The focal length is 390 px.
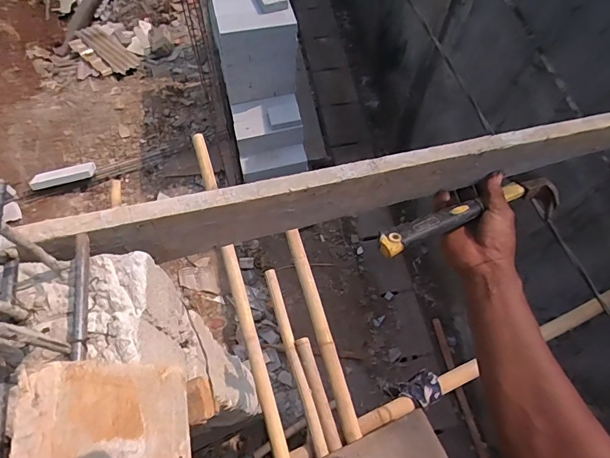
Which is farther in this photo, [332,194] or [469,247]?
[469,247]

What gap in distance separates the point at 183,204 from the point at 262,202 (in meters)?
0.073

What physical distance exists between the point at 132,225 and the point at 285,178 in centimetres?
14.7

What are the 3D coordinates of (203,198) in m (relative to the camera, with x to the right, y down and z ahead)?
(-0.094, -0.028, 0.358)

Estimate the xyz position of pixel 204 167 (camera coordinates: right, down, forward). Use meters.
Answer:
(-0.391, -0.237, 1.503)

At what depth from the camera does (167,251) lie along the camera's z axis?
41.0cm

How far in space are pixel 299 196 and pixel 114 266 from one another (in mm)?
179

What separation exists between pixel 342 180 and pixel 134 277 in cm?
21.1

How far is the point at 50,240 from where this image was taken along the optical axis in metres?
0.323

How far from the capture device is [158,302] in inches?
13.67

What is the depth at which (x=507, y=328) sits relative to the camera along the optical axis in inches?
16.73

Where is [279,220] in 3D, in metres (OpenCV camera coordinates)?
(-0.028, -0.010, 0.422)

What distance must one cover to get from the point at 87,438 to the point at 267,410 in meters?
1.113

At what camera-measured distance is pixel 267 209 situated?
0.389m

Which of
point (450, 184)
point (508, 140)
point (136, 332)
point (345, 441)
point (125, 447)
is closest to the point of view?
point (125, 447)

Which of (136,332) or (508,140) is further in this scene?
(508,140)

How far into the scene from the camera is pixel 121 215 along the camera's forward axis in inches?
13.42

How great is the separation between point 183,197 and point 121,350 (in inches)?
5.50

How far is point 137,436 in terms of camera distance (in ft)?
0.731

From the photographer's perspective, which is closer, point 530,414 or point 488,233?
point 530,414

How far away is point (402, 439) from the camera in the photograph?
49.38 inches

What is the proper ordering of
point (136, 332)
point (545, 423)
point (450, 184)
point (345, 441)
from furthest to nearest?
point (345, 441) > point (450, 184) > point (545, 423) > point (136, 332)

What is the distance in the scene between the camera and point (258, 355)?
1236 mm
